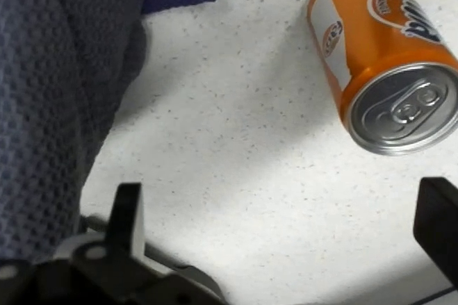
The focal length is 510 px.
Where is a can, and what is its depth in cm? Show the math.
Location: (394, 71)
Edges: (333, 93), (432, 24)
Size in the image = sqrt((432 - 333)**2 + (93 - 24)**2) = 121 px
Physical size ~ 5.4 cm
Distance from the camera = focal length * physical size / size in the image = 510 * 5.4 / 121 = 22.8 cm
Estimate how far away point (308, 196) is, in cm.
42.3
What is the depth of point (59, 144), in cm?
19.9
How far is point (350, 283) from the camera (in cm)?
50.9
